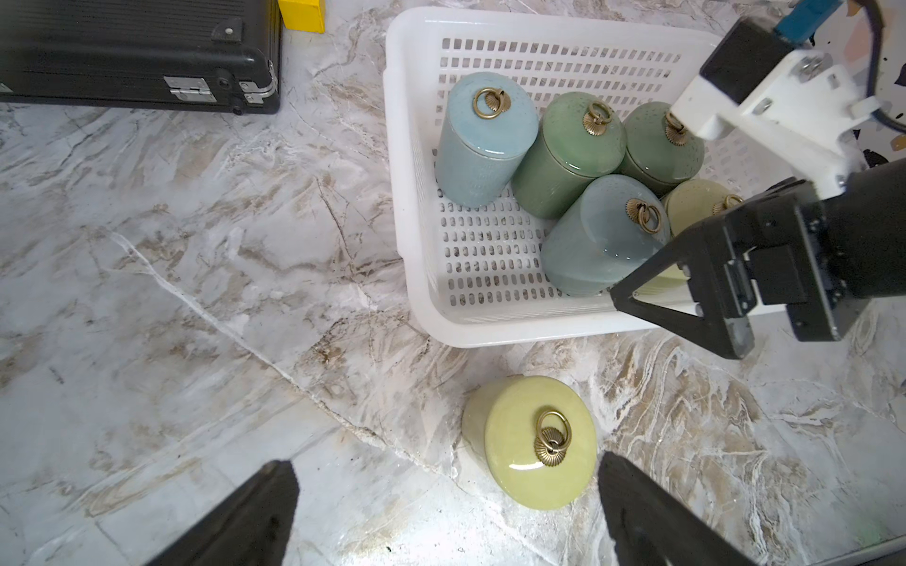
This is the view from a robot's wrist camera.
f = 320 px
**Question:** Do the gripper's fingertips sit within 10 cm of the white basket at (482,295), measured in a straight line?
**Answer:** Nope

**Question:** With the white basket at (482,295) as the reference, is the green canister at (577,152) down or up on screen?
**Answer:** Up

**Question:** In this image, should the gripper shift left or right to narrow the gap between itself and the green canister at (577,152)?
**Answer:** Right

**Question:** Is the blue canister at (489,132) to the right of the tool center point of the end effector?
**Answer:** Yep

